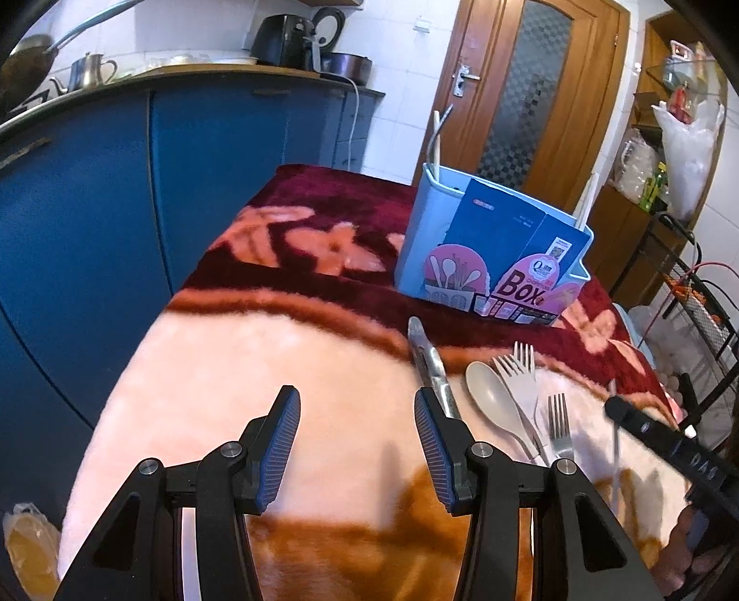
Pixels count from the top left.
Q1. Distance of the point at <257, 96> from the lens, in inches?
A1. 22.6 in

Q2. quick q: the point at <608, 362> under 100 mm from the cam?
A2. Nope

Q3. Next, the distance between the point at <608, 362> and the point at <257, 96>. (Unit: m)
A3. 0.868 m

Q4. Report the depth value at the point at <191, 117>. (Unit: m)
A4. 0.430 m

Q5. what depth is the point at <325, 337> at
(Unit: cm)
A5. 19.6 cm

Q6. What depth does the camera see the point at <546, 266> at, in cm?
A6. 21.1 cm

